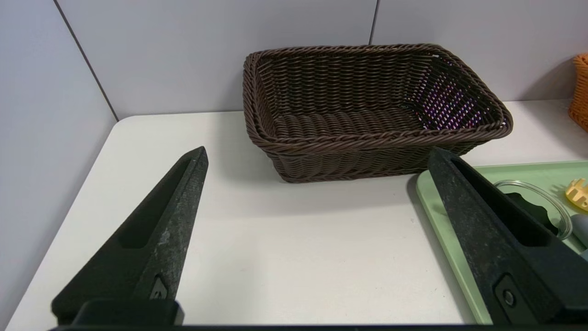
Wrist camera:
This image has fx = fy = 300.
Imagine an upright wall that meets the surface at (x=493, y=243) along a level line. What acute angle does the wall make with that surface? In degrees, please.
4
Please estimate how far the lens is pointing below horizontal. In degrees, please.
47
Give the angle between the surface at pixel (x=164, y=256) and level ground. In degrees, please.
90
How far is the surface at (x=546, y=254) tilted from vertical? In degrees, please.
72
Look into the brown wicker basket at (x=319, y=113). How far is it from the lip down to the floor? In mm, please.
94
